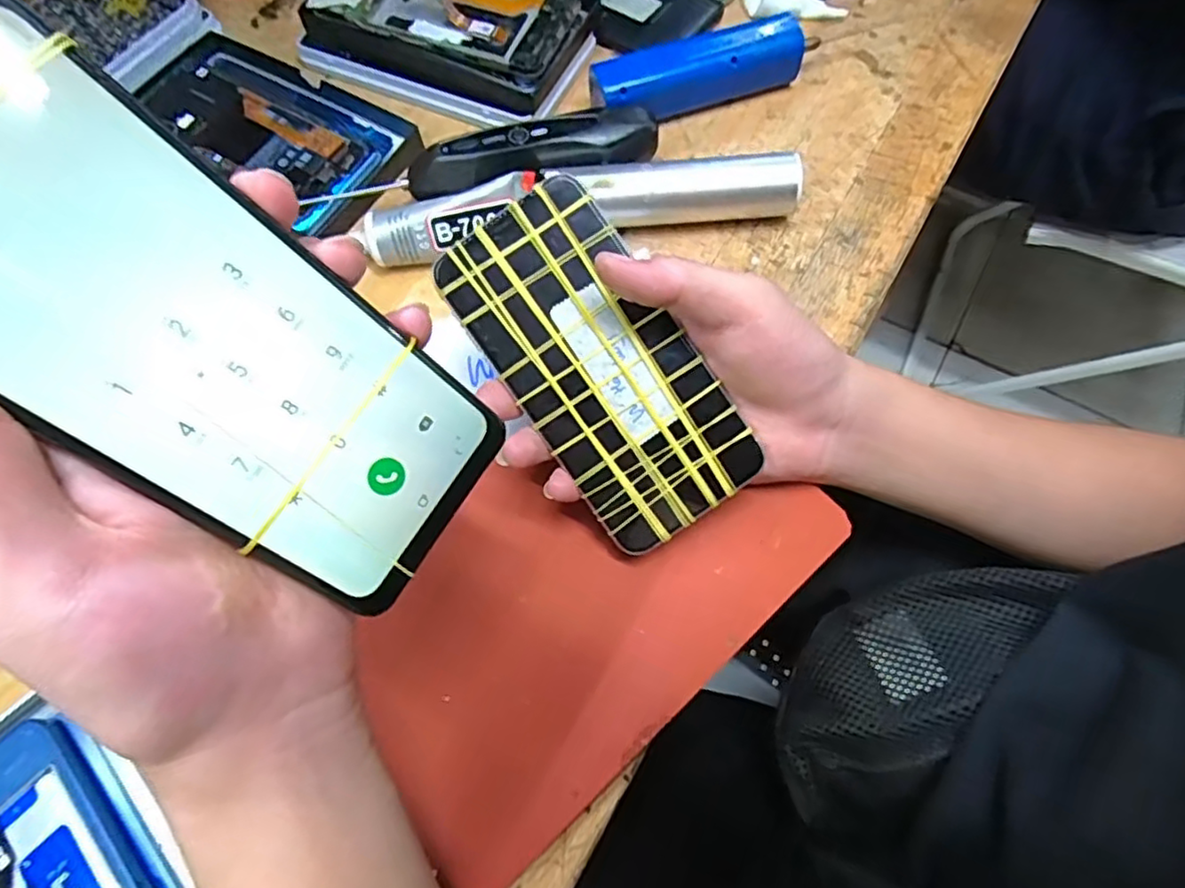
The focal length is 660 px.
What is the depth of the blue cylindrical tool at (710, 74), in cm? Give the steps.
Edges: (591, 101), (805, 45)
Physical size parallel to the image plane: about 13.7 cm
Size in pixels = sqrt((805 - 591)^2 + (101 - 45)^2) = 221 px
Distance from the camera = focal length * physical size / size in pixels = 660 * 13.7 / 221 = 40.9 cm
